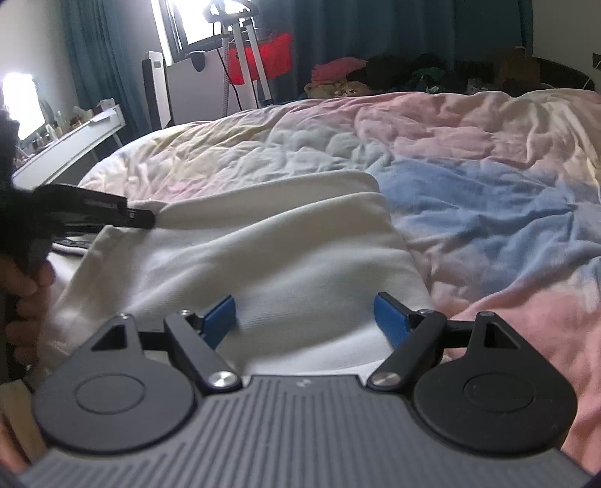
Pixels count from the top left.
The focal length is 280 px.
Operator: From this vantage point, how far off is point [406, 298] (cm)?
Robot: It's roughly 16.4 cm from the lens.
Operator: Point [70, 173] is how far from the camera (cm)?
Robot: It's 133.0 cm away.
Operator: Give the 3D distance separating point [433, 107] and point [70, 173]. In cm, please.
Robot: I'd say 201.5 cm.
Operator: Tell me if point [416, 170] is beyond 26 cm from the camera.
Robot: Yes.
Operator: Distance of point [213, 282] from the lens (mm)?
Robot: Close to 167 mm.
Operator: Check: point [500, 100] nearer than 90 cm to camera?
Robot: Yes.
